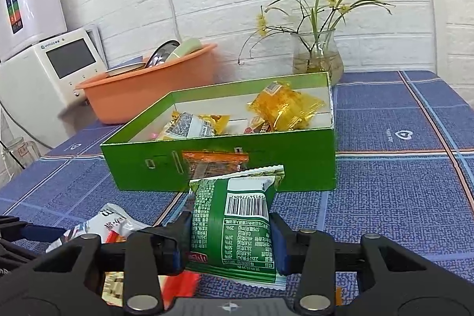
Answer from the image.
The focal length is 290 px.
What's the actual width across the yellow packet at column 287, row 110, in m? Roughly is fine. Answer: 0.05 meters
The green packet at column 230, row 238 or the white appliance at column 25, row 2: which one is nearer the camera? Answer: the green packet
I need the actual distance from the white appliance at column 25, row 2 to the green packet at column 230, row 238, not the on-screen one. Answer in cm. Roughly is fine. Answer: 93 centimeters
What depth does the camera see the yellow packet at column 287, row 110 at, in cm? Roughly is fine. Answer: 33 centimeters
